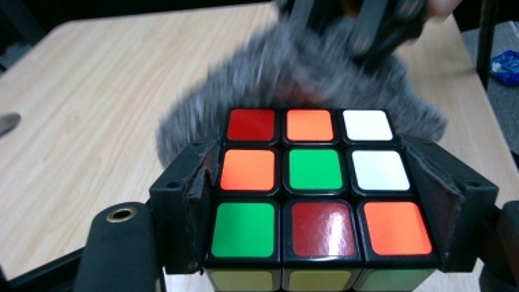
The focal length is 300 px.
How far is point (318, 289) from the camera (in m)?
0.086
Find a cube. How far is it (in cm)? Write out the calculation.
Position in the image: (314, 184)
Opposite edges: (212, 214), (422, 214)
Size in the image = 422 - 212 = 210 px
Actual size ~ 5.9 cm
Depth = focal length * actual size / size in the image = 300 * 5.9 / 210 = 8.4 cm
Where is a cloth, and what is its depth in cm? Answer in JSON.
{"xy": [301, 75], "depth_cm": 11.9}
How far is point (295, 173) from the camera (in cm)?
9.1
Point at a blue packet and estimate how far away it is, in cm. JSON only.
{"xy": [515, 67], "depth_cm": 118.9}
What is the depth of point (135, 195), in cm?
24.9
